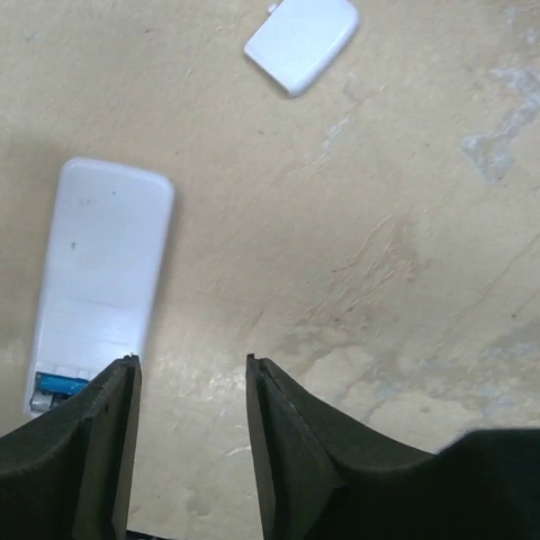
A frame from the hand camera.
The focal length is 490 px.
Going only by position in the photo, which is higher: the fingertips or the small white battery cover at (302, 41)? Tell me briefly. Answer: The small white battery cover at (302, 41) is higher in the photo.
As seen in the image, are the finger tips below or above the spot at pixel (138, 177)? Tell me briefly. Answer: In the image, the finger tips are below the spot at pixel (138, 177).
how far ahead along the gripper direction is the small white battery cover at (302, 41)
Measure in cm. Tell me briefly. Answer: Close to 15.7 cm.
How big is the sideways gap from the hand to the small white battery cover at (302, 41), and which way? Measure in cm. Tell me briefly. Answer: My estimate is 5.1 cm to the right.
